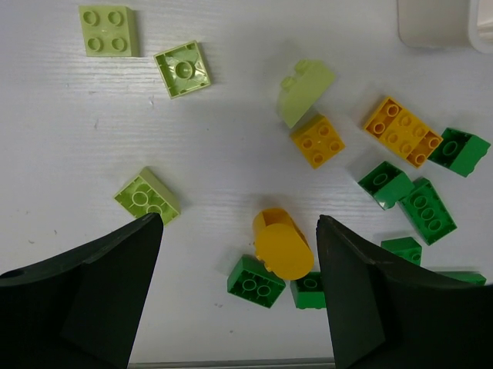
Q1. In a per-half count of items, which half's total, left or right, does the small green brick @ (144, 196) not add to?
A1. Right

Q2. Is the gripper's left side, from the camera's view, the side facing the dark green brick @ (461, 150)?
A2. No

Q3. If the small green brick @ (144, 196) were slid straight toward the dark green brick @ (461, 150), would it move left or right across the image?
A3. Right

